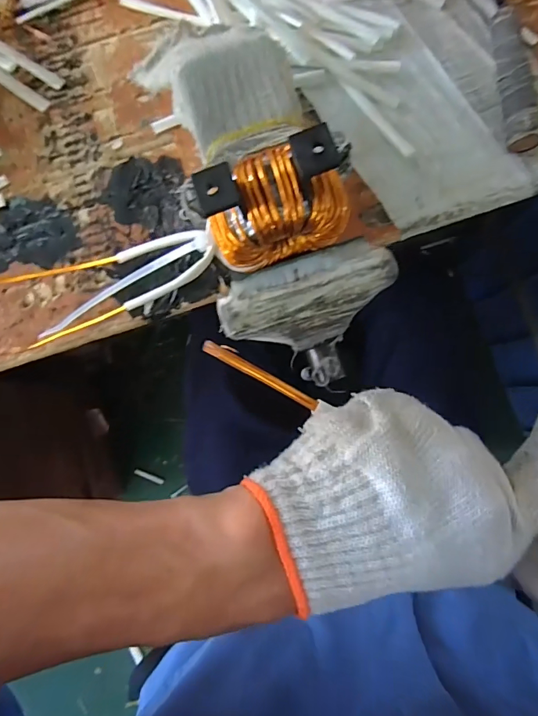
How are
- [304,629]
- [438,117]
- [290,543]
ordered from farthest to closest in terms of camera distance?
1. [438,117]
2. [304,629]
3. [290,543]

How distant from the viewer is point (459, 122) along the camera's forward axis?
1.266ft

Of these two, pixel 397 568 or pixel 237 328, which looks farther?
pixel 237 328

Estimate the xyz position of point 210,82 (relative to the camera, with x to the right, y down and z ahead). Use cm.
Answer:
(-3.8, -18.2, 27.4)

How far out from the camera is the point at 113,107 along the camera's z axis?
0.40 metres

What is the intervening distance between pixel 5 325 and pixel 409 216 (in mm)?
378

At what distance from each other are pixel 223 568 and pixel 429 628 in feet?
0.90

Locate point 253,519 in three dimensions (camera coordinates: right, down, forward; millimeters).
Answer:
(-6, 63, 171)

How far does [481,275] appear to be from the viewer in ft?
3.52

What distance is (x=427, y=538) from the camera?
0.584ft

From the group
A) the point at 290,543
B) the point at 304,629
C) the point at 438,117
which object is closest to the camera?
the point at 290,543

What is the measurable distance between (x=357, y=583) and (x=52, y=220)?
0.38 meters

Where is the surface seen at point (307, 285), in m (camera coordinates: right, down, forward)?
(0.023, -0.043, 0.248)

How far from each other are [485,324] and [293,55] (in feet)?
3.21

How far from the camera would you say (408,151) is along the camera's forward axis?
35.9 centimetres

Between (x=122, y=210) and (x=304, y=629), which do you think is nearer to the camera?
(x=304, y=629)

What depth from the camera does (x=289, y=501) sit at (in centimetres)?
17.5

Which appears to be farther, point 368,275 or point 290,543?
point 368,275

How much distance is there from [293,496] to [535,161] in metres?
0.38

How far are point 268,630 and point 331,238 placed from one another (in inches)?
11.24

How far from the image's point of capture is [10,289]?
1.280ft

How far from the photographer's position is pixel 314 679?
0.999 feet

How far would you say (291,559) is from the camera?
17.2cm
